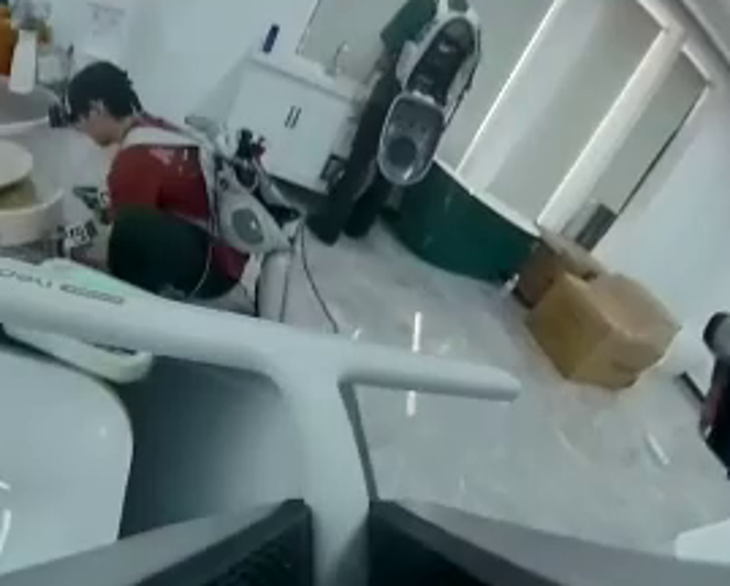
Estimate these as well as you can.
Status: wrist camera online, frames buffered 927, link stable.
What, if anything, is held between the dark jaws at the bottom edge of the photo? Nothing clearly visible.
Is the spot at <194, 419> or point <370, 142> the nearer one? the spot at <194, 419>
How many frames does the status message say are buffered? 927 frames
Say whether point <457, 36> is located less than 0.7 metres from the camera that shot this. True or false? false
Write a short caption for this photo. A tilted view of a bright room where a person in a red top crouches near white basins while another person stands in the background.
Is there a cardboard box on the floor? Yes, there is a brown cardboard box on the floor.
